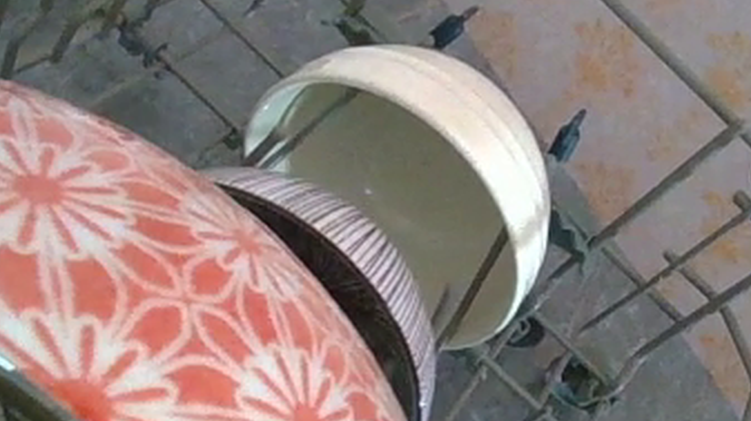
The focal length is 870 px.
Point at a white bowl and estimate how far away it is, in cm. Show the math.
Position in the image: (451, 132)
Edges: (311, 63), (533, 275)
Size in pixels = sqrt((533 - 311)^2 + (275 - 63)^2) = 307 px
Actual size ≈ 9.8 cm
Depth = focal length * actual size / size in pixels = 870 * 9.8 / 307 = 27.8 cm
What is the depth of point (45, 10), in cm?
38.5
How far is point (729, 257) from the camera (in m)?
0.545
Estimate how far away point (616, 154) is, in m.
0.581
